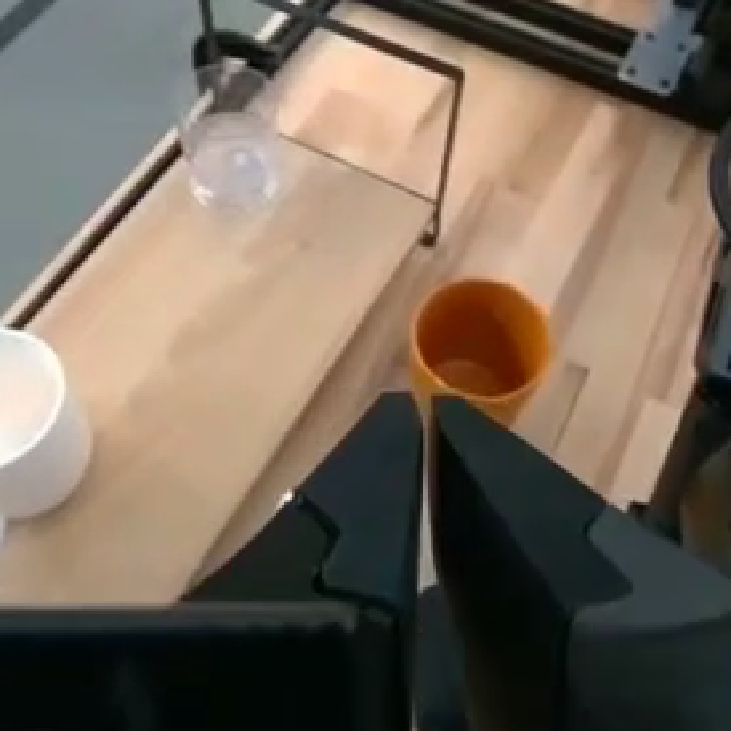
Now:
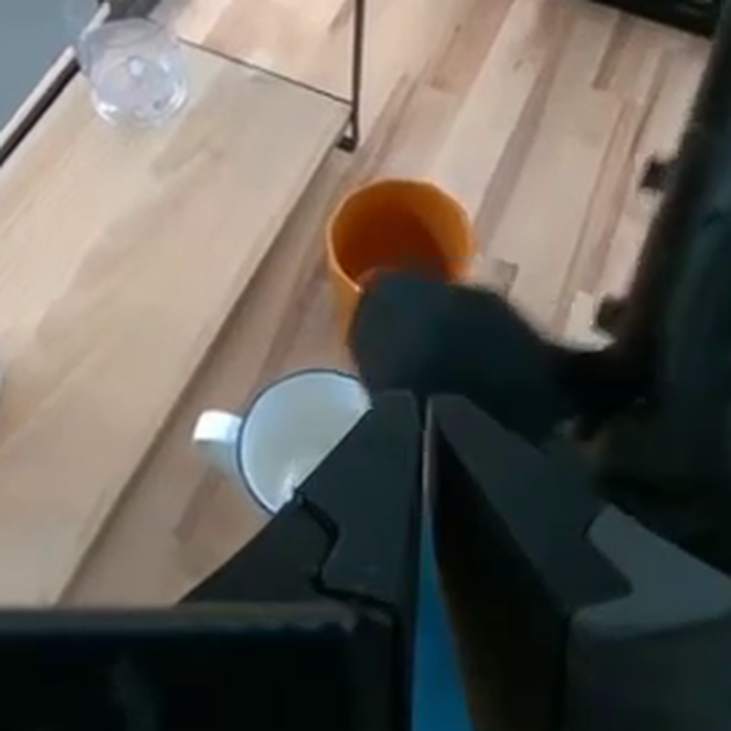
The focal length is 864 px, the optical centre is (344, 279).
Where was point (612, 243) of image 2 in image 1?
[682, 351]
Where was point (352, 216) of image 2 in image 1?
[434, 311]
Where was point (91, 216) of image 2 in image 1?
[185, 295]
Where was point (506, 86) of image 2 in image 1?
[582, 193]
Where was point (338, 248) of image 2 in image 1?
[421, 341]
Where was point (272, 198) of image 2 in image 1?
[356, 288]
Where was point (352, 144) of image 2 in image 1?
[432, 241]
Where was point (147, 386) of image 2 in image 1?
[229, 462]
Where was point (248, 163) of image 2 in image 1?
[335, 254]
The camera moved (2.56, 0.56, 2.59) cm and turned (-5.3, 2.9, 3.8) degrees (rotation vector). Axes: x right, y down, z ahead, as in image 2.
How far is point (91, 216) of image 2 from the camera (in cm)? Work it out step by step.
Same point in image 1: (185, 295)
Lens distortion: small
Corrected for the turn = (185, 295) rotated by (5.3, -2.9, -3.8) degrees = (138, 227)
Shift in x = 138 - 91 = 47 px
Pixels from centre = 138 - 344 = -206 px
Depth = (focal length * move right - pixels from centre * move ahead) / shift = (864 * 2.56 - (-206) * 2.59) / 47 = (2211.84 - (-533.54)) / 47 = 2745.38 / 47 = 58.4 cm
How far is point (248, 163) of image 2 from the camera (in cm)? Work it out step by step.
Same point in image 1: (335, 254)
Lens distortion: small
Corrected for the turn = (335, 254) rotated by (5.3, -2.9, -3.8) degrees = (287, 176)
Shift in x = 287 - 248 = 39 px
Pixels from centre = 287 - 344 = -57 px
Depth = (focal length * move right - pixels from centre * move ahead) / shift = (864 * 2.56 - (-57) * 2.59) / 39 = (2211.84 - (-147.63)) / 39 = 2359.47 / 39 = 60.5 cm
